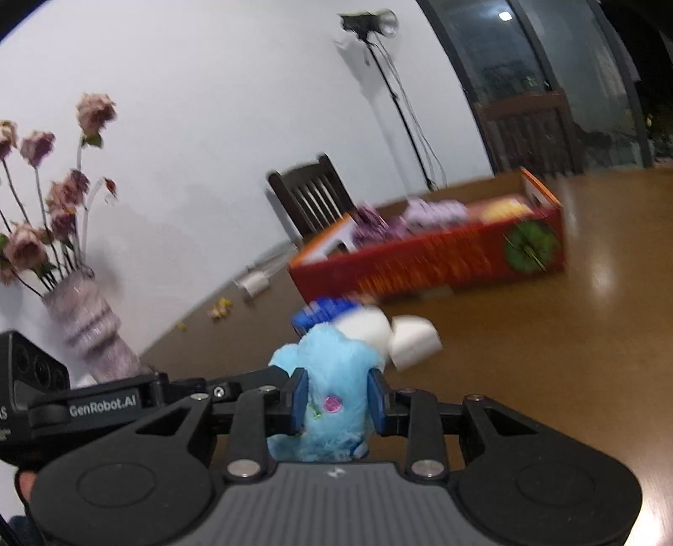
<question>distance camera the spot at pixel x=574, y=377
I need it in millimetres. A rough figure will do. Digits only.</question>
<answer>162</answer>
<question>Could you check if the spot at pixel x=453, y=122 is closer to the camera than 900 millimetres?</question>
<answer>No.</answer>
<question>Any idea how far the dark wooden chair @ x=311, y=199 is from the spot at pixel x=544, y=281, in millimetres? A rough figure will do. Digits only.</question>
<answer>968</answer>
<question>For this image, is the camera closer to the spot at pixel x=407, y=227 or not, when compared with the dark wooden chair @ x=311, y=199?</question>
<answer>Yes.</answer>
<question>Say whether the spot at pixel x=145, y=103 sits closer to the lens than the spot at pixel x=433, y=49 does.</question>
<answer>Yes.</answer>
<question>Could you estimate how far the spot at pixel x=544, y=281 is from the camera, in millimetres? A rough figure will do. Digits only.</question>
<answer>266</answer>
<question>Could you estimate how far the spot at pixel x=565, y=462 is from the camera, in millimetres? A rough figure will do. Digits only.</question>
<answer>47</answer>
<question>Estimate how far the spot at pixel x=433, y=49 lies from the spot at pixel x=574, y=377 in the physical scene. I need it in millimetres. A rough figure will do. Digits only.</question>
<answer>2037</answer>
